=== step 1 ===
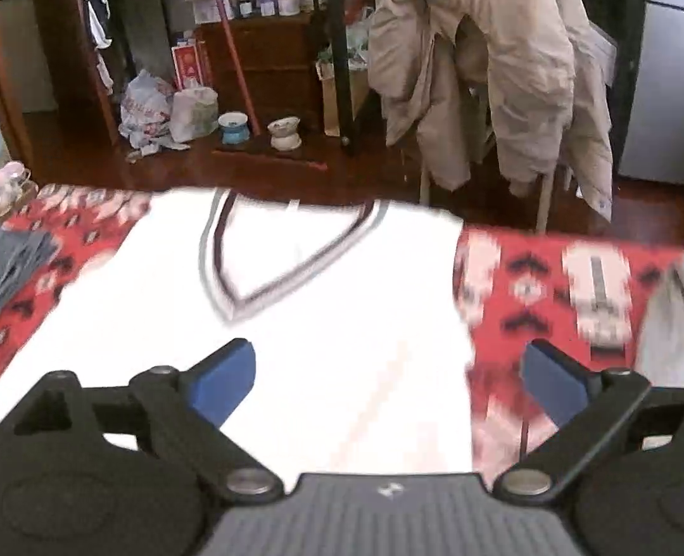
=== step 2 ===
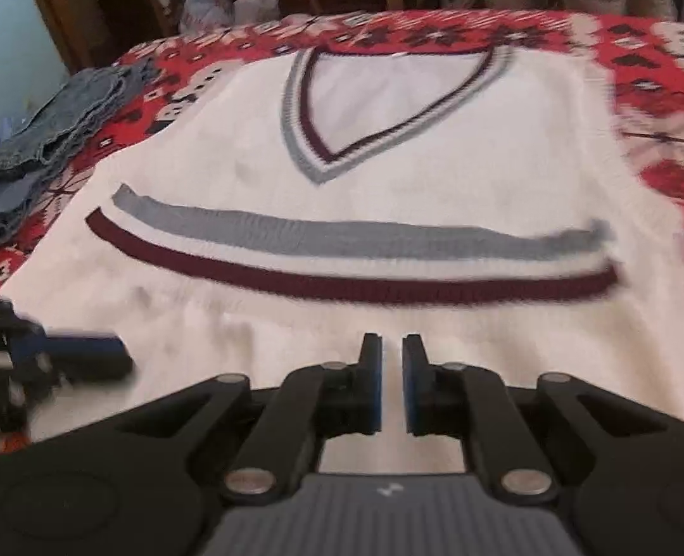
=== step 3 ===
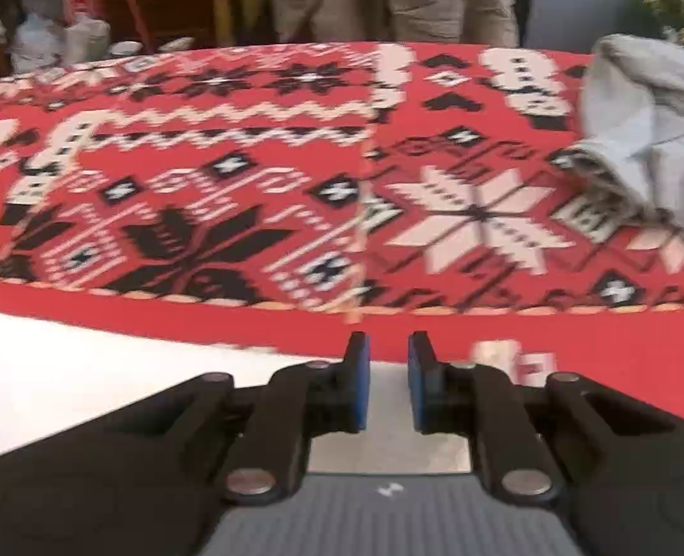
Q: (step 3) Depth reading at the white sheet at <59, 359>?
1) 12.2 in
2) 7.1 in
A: 2)
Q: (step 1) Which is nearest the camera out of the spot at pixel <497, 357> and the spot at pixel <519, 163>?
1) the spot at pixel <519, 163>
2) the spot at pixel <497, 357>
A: 2)
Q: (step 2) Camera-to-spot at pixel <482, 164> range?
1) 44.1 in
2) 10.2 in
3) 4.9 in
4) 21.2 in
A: 2)
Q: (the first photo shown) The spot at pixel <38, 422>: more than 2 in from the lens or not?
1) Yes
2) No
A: 1)
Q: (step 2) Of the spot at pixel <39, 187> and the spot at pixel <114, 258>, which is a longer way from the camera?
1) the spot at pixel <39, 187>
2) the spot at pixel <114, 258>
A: 1)
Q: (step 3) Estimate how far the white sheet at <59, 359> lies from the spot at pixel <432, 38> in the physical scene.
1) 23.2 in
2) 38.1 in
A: 2)
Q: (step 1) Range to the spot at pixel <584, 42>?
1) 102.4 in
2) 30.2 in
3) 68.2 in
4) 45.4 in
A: 2)
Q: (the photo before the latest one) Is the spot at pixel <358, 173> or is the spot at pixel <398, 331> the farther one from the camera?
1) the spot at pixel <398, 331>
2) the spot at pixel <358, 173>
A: 2)
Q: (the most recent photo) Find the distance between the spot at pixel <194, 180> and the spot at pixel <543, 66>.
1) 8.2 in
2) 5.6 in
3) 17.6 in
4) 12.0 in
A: 4)
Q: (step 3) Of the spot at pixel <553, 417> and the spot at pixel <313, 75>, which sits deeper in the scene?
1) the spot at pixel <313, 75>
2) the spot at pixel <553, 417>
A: 1)
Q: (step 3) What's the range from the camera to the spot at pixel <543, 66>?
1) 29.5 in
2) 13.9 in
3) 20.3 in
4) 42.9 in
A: 2)
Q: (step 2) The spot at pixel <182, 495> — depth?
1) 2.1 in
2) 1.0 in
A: 1)
